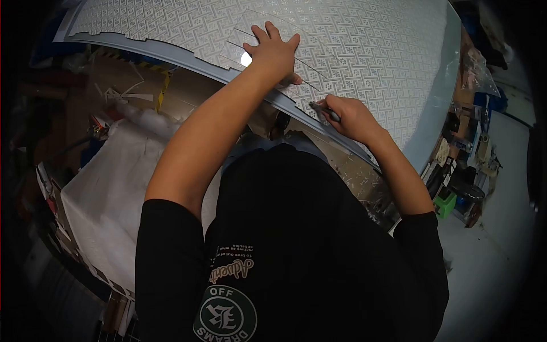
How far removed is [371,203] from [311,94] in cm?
176.9

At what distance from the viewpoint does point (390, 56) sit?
14.02 inches

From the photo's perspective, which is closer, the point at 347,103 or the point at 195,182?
the point at 195,182

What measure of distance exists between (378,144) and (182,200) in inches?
13.87

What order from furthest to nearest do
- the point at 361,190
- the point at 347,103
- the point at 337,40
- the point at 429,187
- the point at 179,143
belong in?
the point at 361,190 > the point at 429,187 > the point at 337,40 > the point at 347,103 > the point at 179,143

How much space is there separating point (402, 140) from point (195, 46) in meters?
0.668

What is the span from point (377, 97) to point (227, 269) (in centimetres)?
52.7

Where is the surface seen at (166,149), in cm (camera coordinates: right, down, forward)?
(-13.7, -2.5, 19.2)

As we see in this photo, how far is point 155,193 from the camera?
0.175 m

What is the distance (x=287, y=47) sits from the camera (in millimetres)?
278

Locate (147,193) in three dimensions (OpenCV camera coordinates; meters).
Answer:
(-0.158, 0.031, 0.177)

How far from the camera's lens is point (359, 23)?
31.7 cm

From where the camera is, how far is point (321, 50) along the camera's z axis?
351mm

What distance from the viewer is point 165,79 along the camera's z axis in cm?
111.2

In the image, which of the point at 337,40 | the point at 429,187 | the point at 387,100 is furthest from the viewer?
the point at 429,187

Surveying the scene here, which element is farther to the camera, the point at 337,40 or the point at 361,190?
the point at 361,190

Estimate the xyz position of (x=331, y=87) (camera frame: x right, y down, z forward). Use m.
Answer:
(0.145, -0.205, 0.389)

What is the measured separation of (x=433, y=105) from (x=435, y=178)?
34.6 centimetres

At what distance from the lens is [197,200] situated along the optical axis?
0.212 metres

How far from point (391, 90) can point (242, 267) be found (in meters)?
0.567

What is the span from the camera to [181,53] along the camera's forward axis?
31.7cm

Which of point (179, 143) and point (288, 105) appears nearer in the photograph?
point (179, 143)

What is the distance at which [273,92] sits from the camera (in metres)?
0.398
